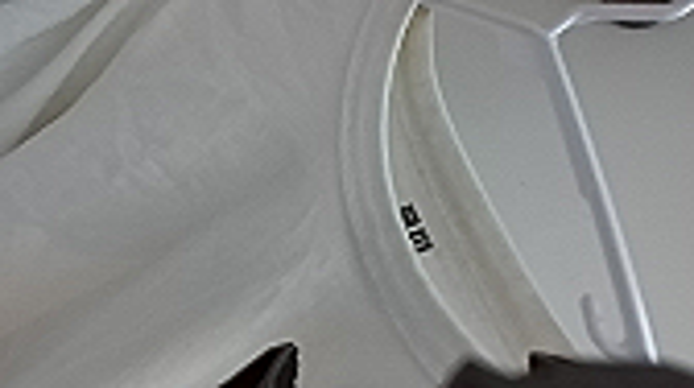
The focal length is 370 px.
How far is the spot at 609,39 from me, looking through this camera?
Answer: 25.9cm
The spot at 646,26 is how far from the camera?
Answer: 25.4cm
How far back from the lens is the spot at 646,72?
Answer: 25.7cm
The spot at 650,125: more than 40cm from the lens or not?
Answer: no
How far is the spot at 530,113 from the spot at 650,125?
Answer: 7.9cm
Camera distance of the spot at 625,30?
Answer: 25.7cm
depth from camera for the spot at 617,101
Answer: 25.5cm
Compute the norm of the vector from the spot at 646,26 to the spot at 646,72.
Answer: 3.1cm
